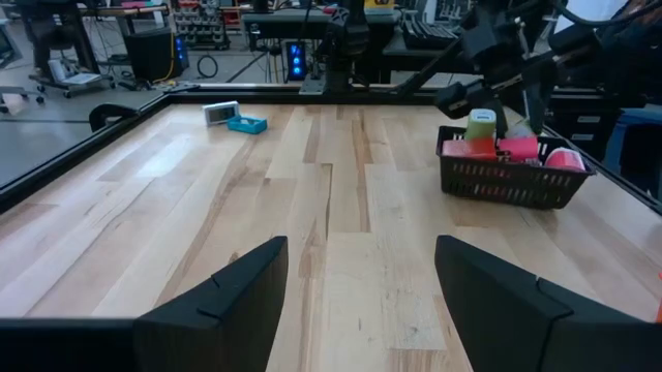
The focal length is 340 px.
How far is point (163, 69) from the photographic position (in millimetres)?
3728

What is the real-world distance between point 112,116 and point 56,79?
4.08m

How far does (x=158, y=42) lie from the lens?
141.71 inches

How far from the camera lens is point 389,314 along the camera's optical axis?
243 millimetres

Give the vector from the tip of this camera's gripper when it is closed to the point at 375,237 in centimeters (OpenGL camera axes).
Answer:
(3.2, -2.9, -22.7)

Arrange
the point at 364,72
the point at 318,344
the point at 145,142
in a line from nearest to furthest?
the point at 318,344
the point at 145,142
the point at 364,72

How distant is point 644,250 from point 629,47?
0.61 meters

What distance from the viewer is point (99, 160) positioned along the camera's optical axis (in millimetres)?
493

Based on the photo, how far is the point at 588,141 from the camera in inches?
29.25

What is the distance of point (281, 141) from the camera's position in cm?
55.5

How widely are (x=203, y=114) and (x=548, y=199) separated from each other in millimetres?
610

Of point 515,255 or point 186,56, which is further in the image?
point 186,56

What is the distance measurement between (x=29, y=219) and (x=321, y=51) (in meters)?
0.54

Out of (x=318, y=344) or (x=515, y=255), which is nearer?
(x=318, y=344)

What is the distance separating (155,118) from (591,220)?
2.353 feet

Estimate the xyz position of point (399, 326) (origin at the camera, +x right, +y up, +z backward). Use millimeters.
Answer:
(46, -96, -235)

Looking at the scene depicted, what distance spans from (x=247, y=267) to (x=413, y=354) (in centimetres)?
17.8

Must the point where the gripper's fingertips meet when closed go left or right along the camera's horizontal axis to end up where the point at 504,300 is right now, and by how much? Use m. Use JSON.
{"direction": "right", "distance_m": 0.026}

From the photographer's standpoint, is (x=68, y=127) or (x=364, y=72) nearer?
(x=364, y=72)

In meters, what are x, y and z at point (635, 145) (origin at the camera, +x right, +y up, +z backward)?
(0.764, 0.112, -0.839)

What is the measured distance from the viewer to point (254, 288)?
0.239ft

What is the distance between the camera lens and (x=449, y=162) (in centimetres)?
36.5

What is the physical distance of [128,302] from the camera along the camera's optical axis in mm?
258

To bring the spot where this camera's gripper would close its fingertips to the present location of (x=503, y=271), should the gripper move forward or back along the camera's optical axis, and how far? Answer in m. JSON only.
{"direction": "back", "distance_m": 0.032}

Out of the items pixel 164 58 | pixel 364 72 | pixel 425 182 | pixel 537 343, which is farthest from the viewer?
pixel 164 58

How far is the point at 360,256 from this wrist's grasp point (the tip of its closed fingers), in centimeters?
20.5

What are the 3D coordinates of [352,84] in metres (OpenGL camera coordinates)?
(0.041, 0.236, -0.750)
